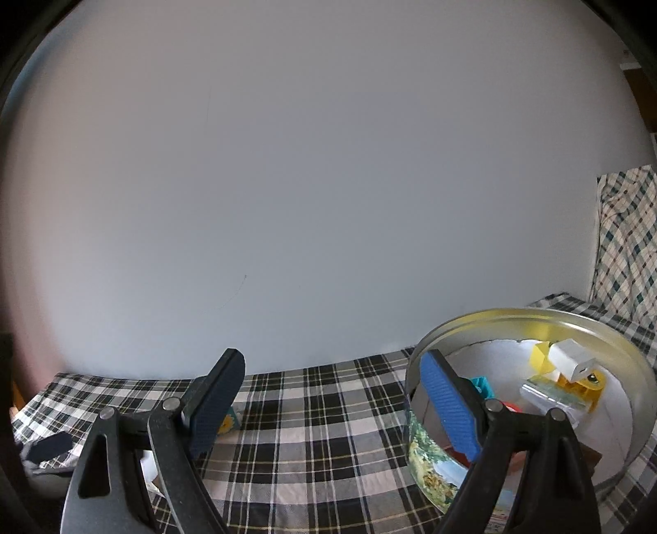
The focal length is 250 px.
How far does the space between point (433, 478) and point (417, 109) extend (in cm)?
39.5

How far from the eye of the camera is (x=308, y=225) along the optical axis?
0.962 feet

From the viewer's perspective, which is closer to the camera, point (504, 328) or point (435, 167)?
point (504, 328)

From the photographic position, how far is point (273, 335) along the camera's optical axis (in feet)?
1.038

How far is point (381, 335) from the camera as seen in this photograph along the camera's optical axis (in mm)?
335

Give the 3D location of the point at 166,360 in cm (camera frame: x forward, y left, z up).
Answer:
(30.4, 24.5, -11.4)

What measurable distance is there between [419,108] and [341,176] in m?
0.156

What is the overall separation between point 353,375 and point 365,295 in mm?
102

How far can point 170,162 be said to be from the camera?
25.1 centimetres

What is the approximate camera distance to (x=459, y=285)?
13.28 inches

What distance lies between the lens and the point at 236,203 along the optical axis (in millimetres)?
276

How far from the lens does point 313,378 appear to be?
0.303 meters

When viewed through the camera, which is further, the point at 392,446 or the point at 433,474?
the point at 392,446

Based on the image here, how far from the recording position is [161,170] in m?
0.251

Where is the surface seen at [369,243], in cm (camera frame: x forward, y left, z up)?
(30.7, -4.7, 4.8)

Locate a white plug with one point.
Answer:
[571, 362]

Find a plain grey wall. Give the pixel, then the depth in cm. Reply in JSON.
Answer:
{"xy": [329, 185], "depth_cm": 28.5}

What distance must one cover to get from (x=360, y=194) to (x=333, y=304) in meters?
0.142

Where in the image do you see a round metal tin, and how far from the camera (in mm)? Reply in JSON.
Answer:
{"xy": [534, 325], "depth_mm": 244}

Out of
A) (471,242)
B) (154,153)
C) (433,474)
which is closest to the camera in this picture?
(433,474)
